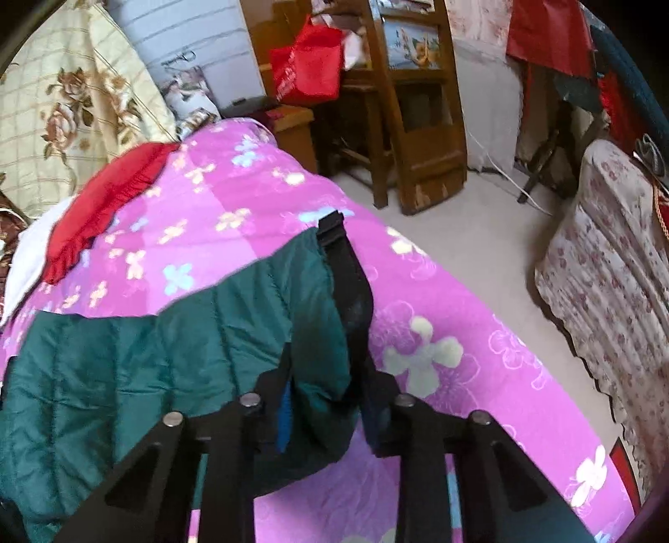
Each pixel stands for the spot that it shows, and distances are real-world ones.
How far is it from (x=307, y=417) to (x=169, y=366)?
0.321ft

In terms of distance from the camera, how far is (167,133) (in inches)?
20.46

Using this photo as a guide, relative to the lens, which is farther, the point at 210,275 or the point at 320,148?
the point at 320,148

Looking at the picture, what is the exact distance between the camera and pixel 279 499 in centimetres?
9.7

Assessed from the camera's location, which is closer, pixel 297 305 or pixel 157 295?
pixel 297 305

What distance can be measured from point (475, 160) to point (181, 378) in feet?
4.296

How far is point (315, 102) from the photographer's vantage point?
0.631 meters

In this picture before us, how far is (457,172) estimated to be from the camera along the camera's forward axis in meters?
0.822

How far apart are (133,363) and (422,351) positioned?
182 millimetres

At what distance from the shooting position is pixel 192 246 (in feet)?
0.769

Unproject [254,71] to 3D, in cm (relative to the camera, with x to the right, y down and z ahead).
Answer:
(-27.0, -84.5, 72.2)

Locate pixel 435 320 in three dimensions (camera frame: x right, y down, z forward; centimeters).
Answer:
(7.0, 2.1, 14.6)

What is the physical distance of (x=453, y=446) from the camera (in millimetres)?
63

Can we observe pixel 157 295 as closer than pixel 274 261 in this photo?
No

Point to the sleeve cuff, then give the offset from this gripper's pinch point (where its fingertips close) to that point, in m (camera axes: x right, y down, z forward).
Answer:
(326, 376), offset (0.000, 0.000, -0.032)

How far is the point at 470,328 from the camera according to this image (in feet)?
0.453

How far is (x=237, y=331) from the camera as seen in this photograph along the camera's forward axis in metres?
0.136

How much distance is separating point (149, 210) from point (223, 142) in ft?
0.601
